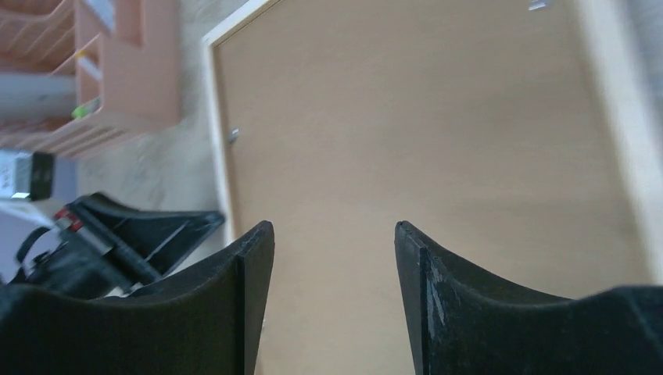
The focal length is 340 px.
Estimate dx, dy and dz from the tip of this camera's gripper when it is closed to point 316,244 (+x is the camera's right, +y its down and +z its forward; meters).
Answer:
(-0.018, 0.030, 0.152)

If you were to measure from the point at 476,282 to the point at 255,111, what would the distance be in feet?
1.02

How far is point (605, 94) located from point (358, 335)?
234mm

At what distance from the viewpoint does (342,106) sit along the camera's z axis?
288 mm

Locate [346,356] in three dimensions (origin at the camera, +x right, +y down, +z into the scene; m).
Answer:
(0.007, 0.136, 0.282)

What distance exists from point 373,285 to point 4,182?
29.9cm

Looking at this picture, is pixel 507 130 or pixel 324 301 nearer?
pixel 507 130

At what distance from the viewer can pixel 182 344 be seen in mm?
62

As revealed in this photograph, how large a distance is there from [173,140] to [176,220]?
16.1 cm

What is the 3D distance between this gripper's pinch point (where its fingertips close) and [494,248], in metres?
0.12

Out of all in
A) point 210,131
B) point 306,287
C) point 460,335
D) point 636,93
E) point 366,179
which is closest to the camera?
point 460,335

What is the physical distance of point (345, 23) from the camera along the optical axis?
11.28 inches

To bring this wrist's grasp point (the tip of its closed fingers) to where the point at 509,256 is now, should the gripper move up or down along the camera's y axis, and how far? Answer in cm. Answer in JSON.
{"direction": "down", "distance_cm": 2.5}

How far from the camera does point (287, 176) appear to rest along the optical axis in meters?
0.32

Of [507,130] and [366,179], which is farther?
[366,179]

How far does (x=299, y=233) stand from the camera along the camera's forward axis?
0.31 metres

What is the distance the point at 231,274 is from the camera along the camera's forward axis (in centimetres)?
9.0

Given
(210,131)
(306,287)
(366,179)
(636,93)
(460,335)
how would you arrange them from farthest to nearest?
(210,131), (306,287), (366,179), (636,93), (460,335)

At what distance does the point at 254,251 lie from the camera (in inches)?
4.41

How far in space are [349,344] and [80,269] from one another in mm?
235

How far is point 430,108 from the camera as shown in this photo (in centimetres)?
24.5

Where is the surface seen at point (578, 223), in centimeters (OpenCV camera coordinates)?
(13.9, 1.7, 19.4)

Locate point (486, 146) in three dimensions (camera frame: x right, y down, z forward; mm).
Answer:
(98, -31, 223)

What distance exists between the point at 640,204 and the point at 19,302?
24.2cm

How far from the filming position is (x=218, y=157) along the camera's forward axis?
375 millimetres

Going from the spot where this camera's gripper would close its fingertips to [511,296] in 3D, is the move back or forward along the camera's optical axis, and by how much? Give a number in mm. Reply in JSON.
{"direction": "back", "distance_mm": 82}

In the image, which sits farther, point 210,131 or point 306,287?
point 210,131
